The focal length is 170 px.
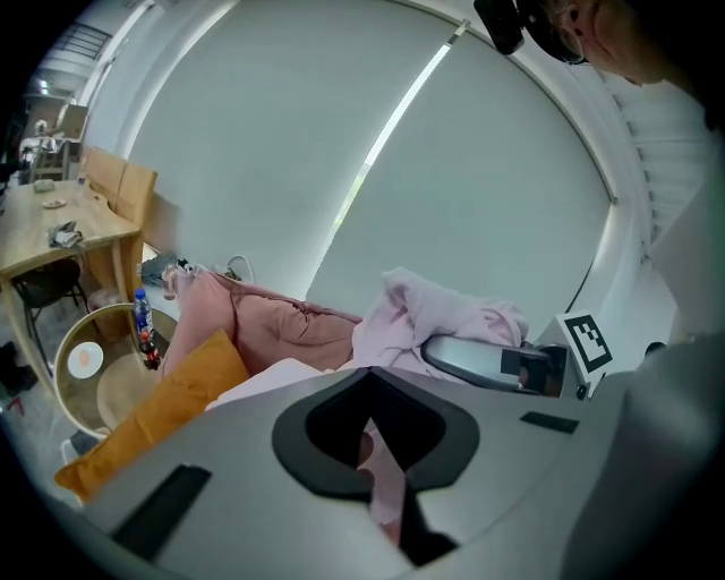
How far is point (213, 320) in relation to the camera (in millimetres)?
318

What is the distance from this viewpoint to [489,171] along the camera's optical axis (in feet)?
1.888

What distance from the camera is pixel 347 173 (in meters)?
0.644

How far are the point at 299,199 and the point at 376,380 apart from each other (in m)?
0.789

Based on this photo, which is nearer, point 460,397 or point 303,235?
point 460,397

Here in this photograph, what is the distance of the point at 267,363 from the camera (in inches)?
16.23

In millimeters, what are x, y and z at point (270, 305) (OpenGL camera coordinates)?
(-252, -47, -424)

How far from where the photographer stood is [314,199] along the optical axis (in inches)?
26.80

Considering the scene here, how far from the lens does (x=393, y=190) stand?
613mm

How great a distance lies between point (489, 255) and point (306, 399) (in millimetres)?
929

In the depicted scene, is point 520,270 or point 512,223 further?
point 520,270

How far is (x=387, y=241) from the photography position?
2.239 ft

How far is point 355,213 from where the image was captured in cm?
63.9

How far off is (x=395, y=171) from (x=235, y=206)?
75.6cm

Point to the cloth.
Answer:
(442,312)

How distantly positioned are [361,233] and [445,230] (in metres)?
0.359

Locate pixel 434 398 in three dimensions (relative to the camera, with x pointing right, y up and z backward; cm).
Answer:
(3.2, -5.0, -6.6)

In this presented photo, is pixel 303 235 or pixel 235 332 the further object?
pixel 303 235
